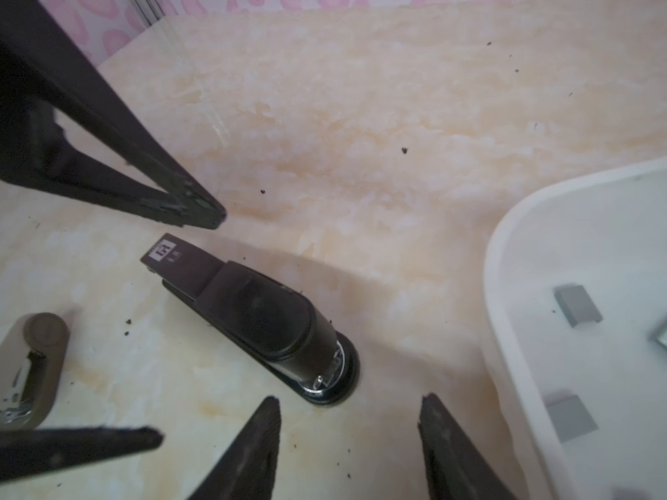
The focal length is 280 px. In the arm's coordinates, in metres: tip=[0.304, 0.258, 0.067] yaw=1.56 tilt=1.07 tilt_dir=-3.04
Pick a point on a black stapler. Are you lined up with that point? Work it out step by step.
Black stapler: at (262, 321)
Where the gripper would land if lowered straight down: (368, 423)
Gap right in the image ~ -0.031 m
Gap up in the image ~ 0.029 m
Image right, in the arm's axes = (cos(yaw), sin(yaw)) = (cos(1.56), sin(1.56)) = (0.011, 1.000)
Image up, in the arm's axes = (-sin(yaw), cos(yaw)) = (-1.000, 0.011)
Move = gap right * image right + gap up * image up = -0.031 * (0.011, 1.000) + 0.029 * (-1.000, 0.011) = (-0.029, -0.031) m
Target = tip + move = (0.304, 0.258) + (-0.029, -0.031) = (0.275, 0.227) m
Distance to move = sqrt((-0.029)**2 + (-0.031)**2) = 0.042 m
Lined up (within 0.02 m)? 0.042 >= 0.02, so no
